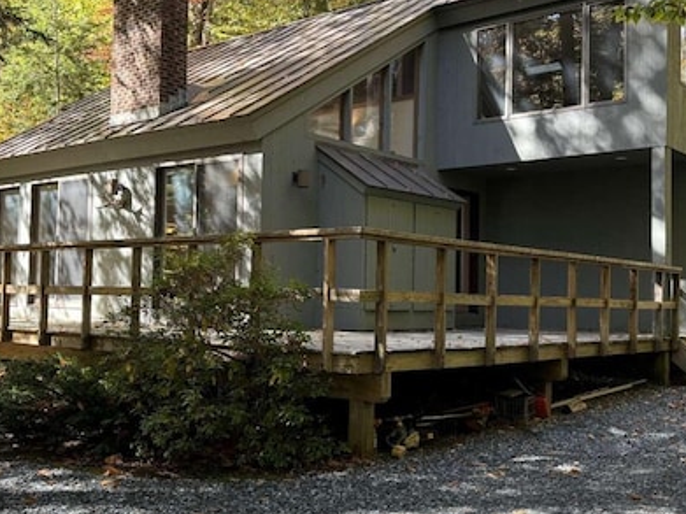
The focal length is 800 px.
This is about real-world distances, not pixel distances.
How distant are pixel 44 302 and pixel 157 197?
102 inches

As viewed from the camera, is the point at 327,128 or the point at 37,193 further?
the point at 37,193

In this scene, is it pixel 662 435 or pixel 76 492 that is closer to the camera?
pixel 76 492

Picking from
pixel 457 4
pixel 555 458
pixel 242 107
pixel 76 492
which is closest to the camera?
pixel 76 492

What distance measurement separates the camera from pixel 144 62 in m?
11.3

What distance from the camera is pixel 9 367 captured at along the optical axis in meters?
7.32

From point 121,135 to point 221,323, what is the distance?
5.63m

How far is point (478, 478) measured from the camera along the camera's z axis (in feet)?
18.8

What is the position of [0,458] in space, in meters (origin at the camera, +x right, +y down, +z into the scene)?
(-2.67, 1.57, 6.28)

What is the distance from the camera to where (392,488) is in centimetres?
542

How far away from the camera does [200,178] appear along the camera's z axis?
1031cm

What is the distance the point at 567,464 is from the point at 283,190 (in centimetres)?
498

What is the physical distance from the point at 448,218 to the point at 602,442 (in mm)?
4927

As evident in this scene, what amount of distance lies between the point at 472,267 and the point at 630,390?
335 cm

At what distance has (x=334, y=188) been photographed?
33.1 feet

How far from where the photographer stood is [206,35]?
72.6ft

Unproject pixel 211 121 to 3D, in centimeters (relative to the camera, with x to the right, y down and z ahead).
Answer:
(-159, -163, 971)

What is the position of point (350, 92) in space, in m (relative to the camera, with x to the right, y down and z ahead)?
(0.09, -2.21, 10.76)

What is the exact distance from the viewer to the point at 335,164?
10.0 metres

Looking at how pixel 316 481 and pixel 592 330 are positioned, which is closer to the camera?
pixel 316 481

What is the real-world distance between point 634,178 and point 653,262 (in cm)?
205

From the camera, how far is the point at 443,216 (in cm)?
1121

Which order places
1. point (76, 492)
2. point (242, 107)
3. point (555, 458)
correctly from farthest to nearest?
point (242, 107) > point (555, 458) > point (76, 492)
